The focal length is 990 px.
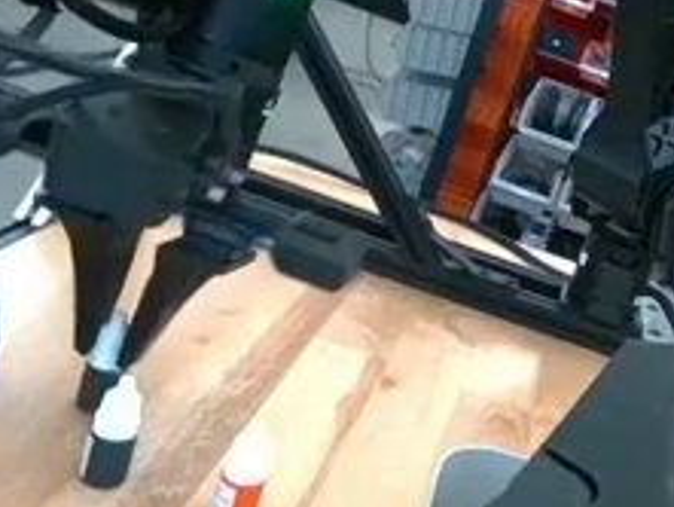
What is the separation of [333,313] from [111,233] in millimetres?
214

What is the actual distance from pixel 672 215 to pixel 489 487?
15.20 inches

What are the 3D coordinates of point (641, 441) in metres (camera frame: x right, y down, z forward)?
(0.023, 0.014, 0.073)

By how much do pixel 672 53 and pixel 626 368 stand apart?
57.8cm

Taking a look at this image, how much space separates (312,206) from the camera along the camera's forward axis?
783 millimetres

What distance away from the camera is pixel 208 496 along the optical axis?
1.523 feet

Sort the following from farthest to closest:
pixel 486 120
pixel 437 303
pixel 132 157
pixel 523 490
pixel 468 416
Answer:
pixel 486 120 > pixel 437 303 > pixel 468 416 > pixel 132 157 > pixel 523 490

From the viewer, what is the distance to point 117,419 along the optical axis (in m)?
0.445

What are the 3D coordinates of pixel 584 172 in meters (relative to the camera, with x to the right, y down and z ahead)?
(0.175, -0.057, 0.688)

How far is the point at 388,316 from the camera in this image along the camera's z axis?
0.684m

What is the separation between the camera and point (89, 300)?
1.603 ft

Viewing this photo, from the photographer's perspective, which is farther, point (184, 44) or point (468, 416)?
point (468, 416)

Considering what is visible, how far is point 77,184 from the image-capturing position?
0.403m

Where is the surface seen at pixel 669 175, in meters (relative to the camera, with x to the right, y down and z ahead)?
(0.234, -0.054, 0.672)

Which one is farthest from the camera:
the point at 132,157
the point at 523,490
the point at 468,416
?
the point at 468,416

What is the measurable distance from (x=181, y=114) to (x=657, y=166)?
36.0 centimetres

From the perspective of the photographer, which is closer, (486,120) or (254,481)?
(254,481)

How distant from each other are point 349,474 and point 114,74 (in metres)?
0.217

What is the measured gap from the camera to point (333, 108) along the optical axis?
71.6cm

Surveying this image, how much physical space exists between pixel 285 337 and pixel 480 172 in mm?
2072

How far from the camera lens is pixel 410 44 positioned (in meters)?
2.762

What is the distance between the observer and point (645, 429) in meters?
0.075

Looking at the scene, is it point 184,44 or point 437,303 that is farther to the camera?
point 437,303
